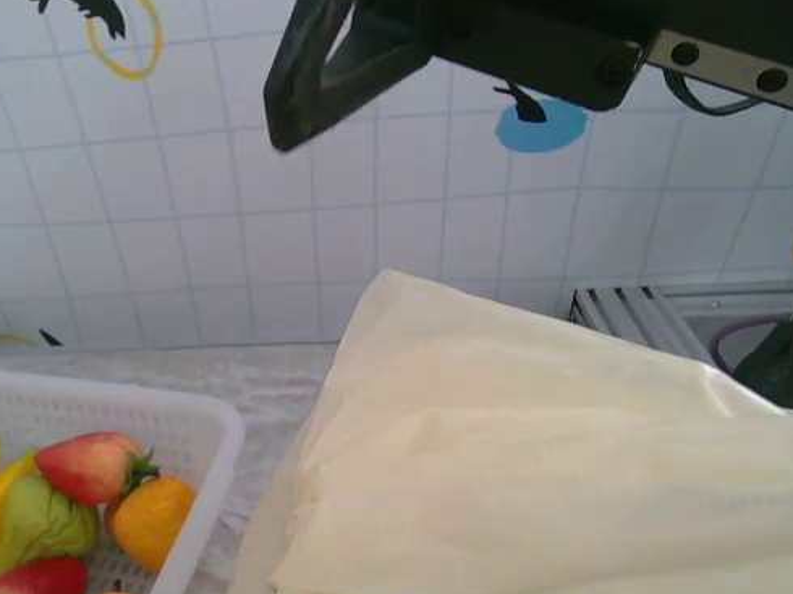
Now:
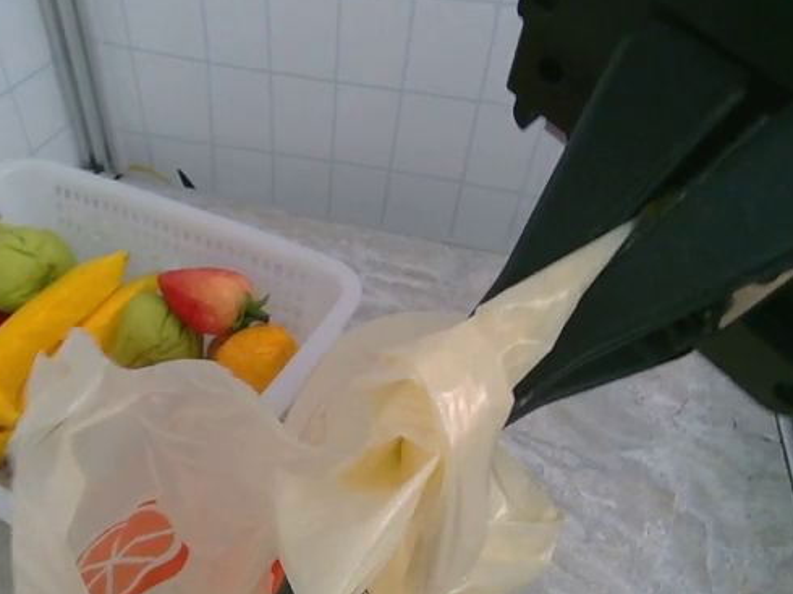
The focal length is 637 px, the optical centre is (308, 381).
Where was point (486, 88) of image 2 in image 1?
[318, 194]
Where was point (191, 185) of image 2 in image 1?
[57, 342]
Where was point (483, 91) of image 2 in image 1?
[314, 198]
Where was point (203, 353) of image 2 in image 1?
[100, 523]
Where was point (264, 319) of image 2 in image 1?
[154, 473]
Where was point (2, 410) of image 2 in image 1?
out of view
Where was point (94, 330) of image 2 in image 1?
out of view
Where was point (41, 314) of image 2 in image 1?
out of view
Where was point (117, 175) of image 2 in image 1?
out of view
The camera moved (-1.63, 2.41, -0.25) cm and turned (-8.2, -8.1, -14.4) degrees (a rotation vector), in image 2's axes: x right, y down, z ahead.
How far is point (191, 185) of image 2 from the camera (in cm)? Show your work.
In image 1: (57, 342)
Lens distortion: small
Corrected for the turn = (57, 342) rotated by (8.2, 8.1, 14.4) degrees = (179, 204)
Disparity in y = 204 - 185 = 19 px
Pixels from centre = 204 - 381 = -177 px
Depth = (focal length × move down - pixels from centre × move ahead) / disparity = (637 × 2.41 - (-177) × (-0.25)) / 19 = (1535.17 - 44.25) / 19 = 1490.92 / 19 = 78.5 cm
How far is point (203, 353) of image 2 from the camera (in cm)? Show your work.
In image 1: (100, 523)
Lens distortion: small
Corrected for the turn = (100, 523) rotated by (8.2, 8.1, 14.4) degrees = (182, 385)
Disparity in y = 385 - 353 = 32 px
Pixels from centre = 385 - 381 = 4 px
Depth = (focal length × move down - pixels from centre × move ahead) / disparity = (637 × 2.41 - 4 × (-0.25)) / 32 = (1535.17 - (-1)) / 32 = 1536.17 / 32 = 48.0 cm
